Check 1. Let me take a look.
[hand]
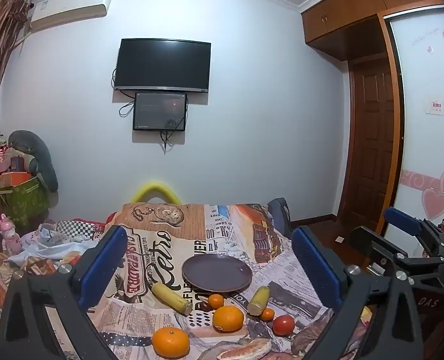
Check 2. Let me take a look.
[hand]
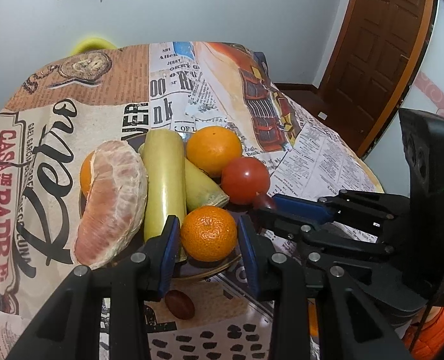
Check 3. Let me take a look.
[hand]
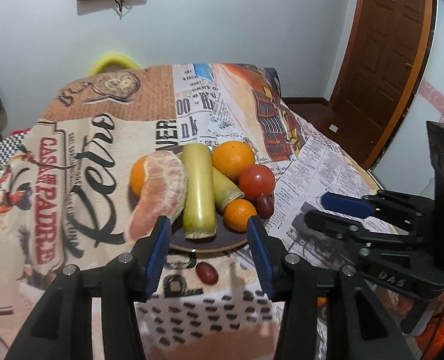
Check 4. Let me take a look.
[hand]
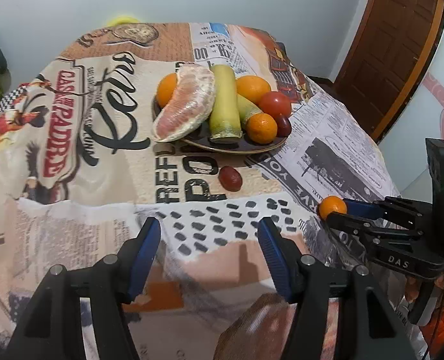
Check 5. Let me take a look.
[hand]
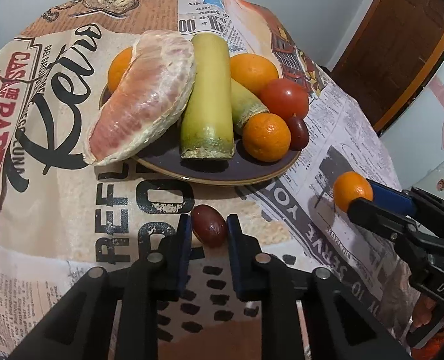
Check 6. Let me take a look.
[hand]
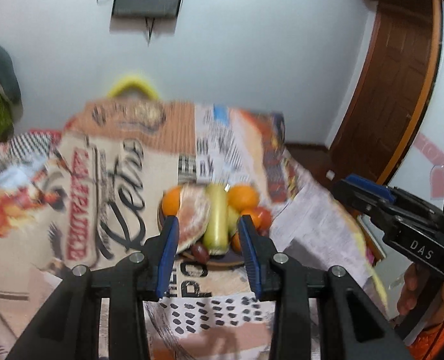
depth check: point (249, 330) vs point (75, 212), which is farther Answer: Point (75, 212)
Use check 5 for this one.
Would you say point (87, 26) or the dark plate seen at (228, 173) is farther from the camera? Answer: Point (87, 26)
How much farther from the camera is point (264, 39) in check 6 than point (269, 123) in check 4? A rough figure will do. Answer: 36 inches
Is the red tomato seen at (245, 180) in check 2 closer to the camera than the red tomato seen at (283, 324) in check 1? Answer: Yes
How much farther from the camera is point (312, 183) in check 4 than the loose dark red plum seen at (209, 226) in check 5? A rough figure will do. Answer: 5 inches
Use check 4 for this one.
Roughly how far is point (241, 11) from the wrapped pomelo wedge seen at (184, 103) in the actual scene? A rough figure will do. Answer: About 54 inches
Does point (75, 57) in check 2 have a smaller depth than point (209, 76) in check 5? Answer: No
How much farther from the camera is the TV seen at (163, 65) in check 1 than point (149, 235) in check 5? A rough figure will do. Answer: 45 inches
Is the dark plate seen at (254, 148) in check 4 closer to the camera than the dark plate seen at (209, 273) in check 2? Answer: No
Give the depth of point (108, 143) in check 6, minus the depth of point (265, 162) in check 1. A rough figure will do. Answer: -55 inches
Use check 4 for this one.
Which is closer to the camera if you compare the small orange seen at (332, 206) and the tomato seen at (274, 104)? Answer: The small orange
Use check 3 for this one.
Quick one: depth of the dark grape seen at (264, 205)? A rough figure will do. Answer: About 9 inches
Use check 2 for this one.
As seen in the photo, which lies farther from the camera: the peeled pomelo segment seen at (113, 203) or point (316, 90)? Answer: Point (316, 90)
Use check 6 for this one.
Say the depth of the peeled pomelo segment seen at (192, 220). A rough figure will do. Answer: About 10 inches
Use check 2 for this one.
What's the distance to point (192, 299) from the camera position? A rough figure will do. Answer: About 6 inches
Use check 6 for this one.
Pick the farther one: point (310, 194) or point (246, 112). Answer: Point (246, 112)
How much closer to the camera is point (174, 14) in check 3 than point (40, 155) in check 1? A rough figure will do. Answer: 7 inches
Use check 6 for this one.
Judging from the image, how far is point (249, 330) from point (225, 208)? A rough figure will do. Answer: About 7 inches
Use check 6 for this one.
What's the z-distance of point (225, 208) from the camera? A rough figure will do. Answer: About 12 inches
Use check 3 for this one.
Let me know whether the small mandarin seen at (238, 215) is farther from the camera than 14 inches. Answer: No
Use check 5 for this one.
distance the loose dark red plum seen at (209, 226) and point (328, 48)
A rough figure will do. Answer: About 89 inches
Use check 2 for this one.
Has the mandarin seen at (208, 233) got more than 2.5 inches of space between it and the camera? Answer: Yes
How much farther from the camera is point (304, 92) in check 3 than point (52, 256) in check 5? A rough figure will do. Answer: 67 inches
